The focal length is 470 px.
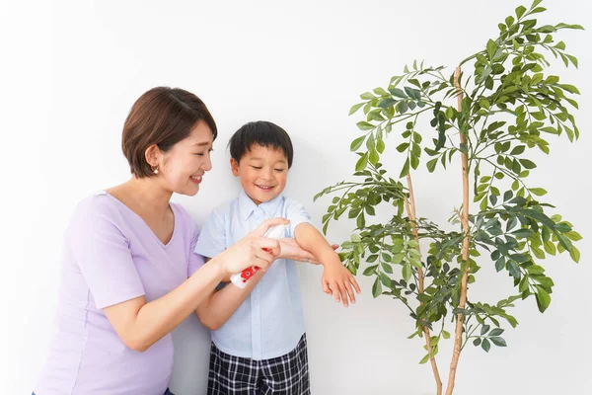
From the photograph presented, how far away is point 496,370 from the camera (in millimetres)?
1909

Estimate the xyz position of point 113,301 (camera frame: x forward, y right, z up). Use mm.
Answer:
(1133, -437, -250)

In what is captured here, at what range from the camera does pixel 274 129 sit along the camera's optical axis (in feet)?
4.91

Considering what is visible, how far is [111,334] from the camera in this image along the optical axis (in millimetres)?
1225

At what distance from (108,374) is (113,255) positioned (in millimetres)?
313

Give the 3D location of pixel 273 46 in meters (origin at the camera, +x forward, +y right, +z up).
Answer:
(1.61, -0.08, 0.51)

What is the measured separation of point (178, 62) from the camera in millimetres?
1522

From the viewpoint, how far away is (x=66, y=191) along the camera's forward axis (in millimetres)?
1449

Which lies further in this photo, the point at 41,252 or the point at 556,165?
the point at 556,165

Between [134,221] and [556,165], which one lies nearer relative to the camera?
[134,221]

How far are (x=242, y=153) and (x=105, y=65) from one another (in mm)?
501

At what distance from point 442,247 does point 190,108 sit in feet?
2.52

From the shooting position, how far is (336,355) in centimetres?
175

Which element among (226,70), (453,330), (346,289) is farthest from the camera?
(453,330)

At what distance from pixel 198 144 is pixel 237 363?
0.69m

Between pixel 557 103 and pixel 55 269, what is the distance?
1488mm

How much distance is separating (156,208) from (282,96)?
593 millimetres

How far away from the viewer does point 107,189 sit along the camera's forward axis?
1.36 m

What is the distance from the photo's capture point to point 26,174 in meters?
1.42

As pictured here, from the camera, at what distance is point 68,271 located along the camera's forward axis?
48.6 inches

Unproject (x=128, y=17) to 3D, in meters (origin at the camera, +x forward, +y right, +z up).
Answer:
(1.47, -0.52, 0.56)

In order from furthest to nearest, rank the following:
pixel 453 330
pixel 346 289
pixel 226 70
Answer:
pixel 453 330 → pixel 226 70 → pixel 346 289

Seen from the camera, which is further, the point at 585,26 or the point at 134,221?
the point at 585,26
